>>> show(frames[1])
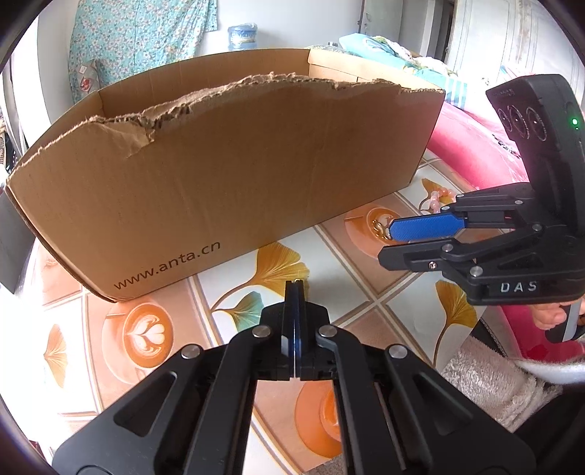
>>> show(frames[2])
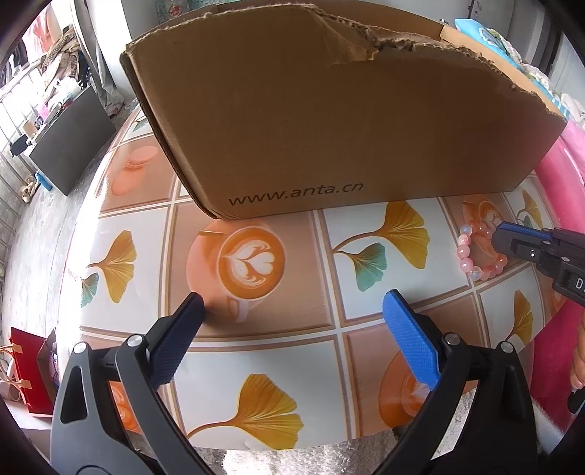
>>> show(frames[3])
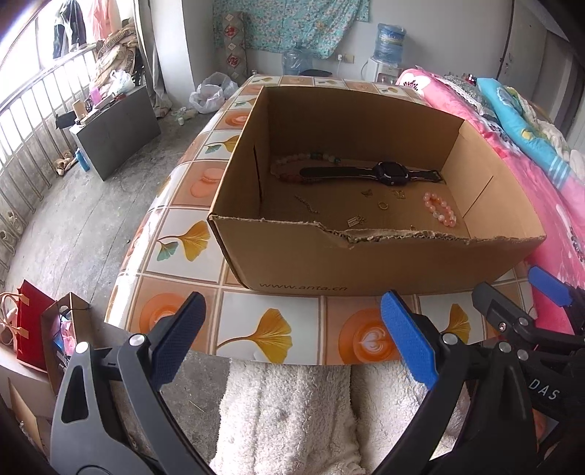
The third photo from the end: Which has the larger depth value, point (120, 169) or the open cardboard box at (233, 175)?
The open cardboard box at (233, 175)
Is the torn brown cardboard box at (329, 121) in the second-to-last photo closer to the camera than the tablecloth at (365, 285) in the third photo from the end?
Yes
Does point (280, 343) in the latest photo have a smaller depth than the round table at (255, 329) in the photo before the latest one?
No
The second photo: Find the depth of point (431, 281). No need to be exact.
12 centimeters
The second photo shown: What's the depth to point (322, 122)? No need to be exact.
8 centimeters
